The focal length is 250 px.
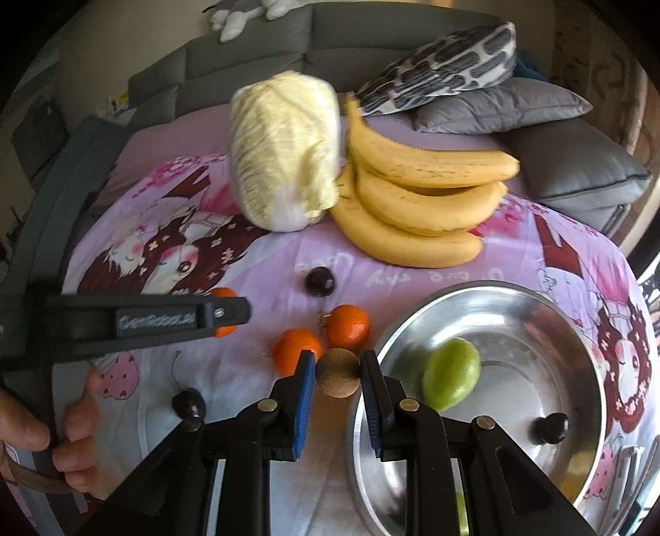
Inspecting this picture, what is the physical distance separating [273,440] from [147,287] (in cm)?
28.5

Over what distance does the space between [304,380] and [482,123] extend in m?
0.56

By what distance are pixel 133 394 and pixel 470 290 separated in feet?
1.06

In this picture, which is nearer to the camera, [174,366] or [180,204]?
[174,366]

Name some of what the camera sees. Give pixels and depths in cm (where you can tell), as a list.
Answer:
- small round brown fruit (338, 373): 12.2 cm
- green fruit (452, 373): 15.1 cm
- napa cabbage (285, 153): 17.5 cm
- dark cherry (551, 429)

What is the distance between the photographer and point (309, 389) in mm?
98

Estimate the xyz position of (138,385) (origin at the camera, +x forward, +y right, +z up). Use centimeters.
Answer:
(18.1, -19.2, -9.3)

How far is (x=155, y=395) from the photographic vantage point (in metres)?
0.18

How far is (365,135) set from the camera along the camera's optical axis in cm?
19.3

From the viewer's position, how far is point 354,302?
22.4 centimetres

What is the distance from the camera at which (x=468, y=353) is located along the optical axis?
155mm

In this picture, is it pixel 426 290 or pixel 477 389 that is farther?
pixel 426 290

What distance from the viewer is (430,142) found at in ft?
1.32

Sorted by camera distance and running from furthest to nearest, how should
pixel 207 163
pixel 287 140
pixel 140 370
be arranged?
pixel 207 163 → pixel 140 370 → pixel 287 140

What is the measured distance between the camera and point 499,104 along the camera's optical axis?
1.037ft

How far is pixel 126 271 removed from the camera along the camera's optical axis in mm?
264

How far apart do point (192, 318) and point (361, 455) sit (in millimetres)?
123

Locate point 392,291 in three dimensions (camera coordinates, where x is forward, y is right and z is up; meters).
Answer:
(0.229, 0.053, -0.001)
